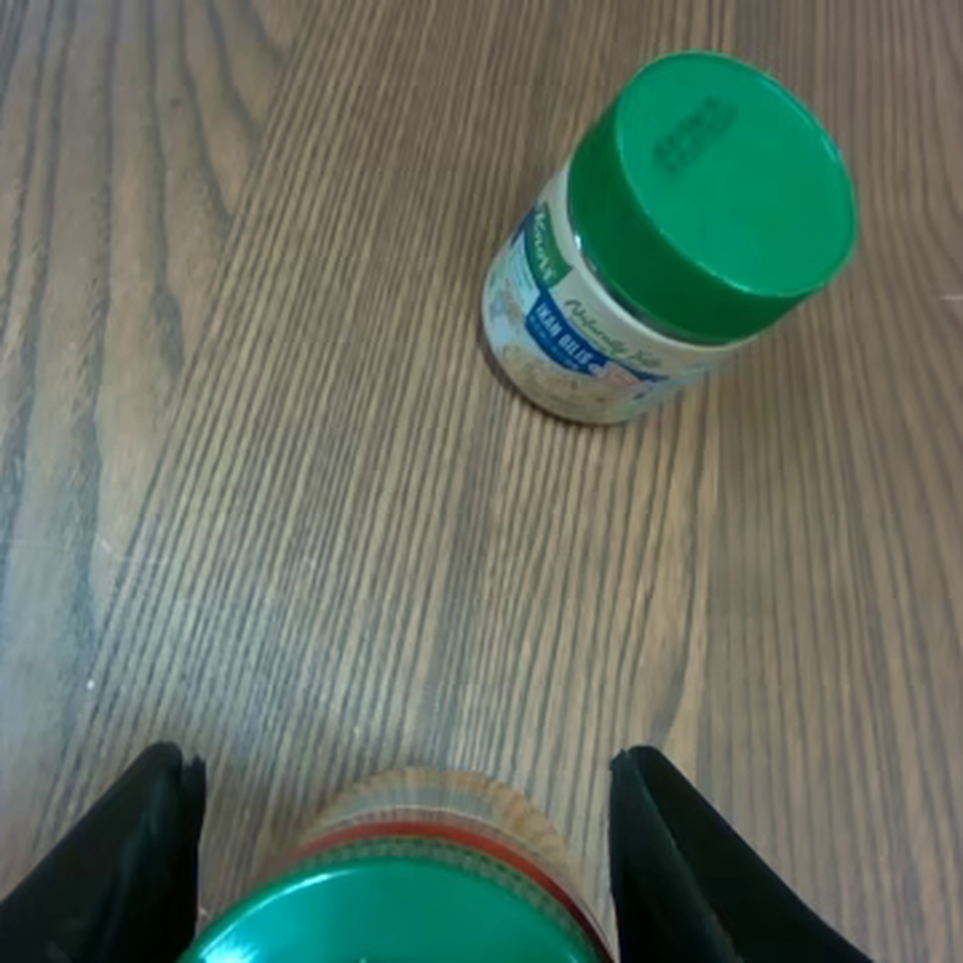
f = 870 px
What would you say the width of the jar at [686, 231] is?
6.0 centimeters
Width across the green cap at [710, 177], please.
6.1 centimeters
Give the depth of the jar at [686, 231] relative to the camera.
18.9 centimeters
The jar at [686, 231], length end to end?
10.0 centimeters
